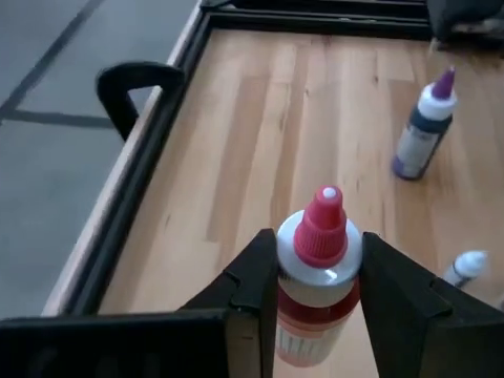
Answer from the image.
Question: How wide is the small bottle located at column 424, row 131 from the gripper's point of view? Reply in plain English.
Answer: The small bottle located at column 424, row 131 measures 3.2 cm across.

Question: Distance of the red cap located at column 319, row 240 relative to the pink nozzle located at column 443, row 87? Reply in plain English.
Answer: The actual distance between the pink nozzle located at column 443, row 87 and the red cap located at column 319, row 240 is close to 22.2 cm.

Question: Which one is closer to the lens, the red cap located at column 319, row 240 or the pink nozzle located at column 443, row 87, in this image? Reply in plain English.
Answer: Of the red cap located at column 319, row 240 and the pink nozzle located at column 443, row 87, nearest the camera position is the red cap.

